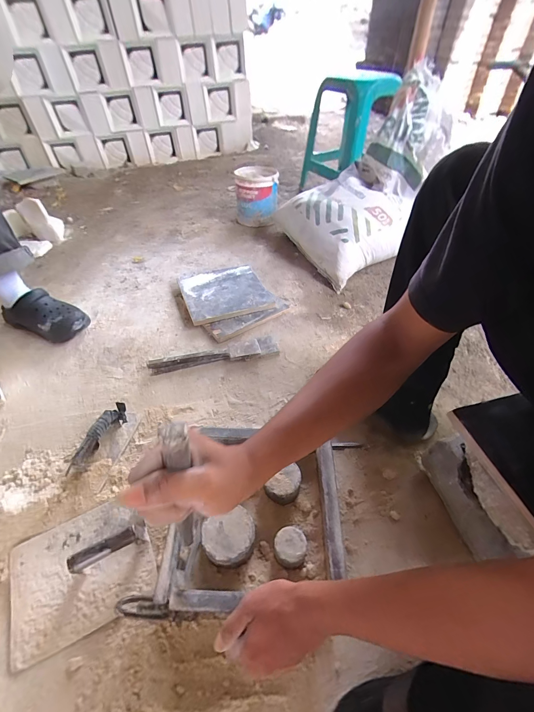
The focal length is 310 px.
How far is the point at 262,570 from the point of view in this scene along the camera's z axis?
433mm

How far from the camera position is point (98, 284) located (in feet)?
3.278

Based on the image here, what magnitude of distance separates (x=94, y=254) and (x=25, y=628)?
1.037 meters

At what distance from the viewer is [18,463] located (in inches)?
23.94

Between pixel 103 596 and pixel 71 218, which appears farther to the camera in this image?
pixel 71 218

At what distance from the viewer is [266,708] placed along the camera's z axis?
15.82 inches

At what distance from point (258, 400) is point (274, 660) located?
1.469 feet

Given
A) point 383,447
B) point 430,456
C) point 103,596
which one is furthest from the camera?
point 383,447

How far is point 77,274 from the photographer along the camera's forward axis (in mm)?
1028

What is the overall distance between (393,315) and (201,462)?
0.265 m

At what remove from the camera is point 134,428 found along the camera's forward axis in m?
0.662

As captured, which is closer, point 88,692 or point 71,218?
point 88,692

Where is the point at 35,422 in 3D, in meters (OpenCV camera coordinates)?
(-0.497, 0.143, 0.672)

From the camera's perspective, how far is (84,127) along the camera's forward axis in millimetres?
1576

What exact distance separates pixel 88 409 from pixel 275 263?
29.61 inches

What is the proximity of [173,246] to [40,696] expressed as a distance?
1171mm

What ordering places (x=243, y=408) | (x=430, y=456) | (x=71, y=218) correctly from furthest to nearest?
(x=71, y=218) > (x=243, y=408) > (x=430, y=456)

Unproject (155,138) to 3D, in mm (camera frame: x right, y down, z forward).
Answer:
(-679, -1318, 1896)

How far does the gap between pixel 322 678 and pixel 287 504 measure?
219mm

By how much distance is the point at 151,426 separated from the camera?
2.200ft

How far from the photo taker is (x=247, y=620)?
0.346 meters

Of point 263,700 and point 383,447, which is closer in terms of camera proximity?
point 263,700

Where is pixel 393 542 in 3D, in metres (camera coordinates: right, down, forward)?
(0.214, 0.316, 0.529)
